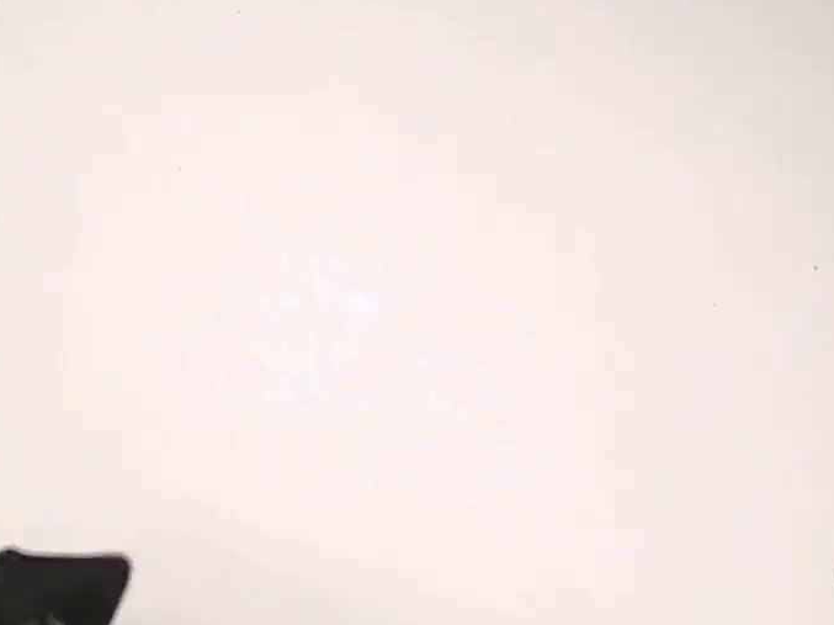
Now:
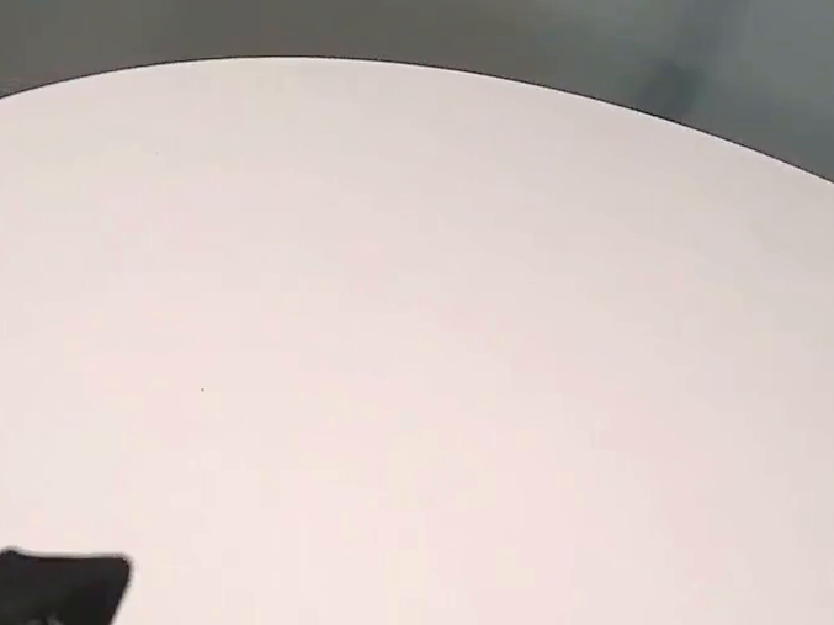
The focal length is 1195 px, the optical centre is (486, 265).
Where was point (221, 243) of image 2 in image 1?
out of view
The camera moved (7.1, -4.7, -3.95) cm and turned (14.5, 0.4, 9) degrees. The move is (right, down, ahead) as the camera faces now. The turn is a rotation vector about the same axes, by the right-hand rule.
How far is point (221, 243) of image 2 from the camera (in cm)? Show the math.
In image 1: out of view, so can't triangulate
Depth by eye ≈ 48.3 cm
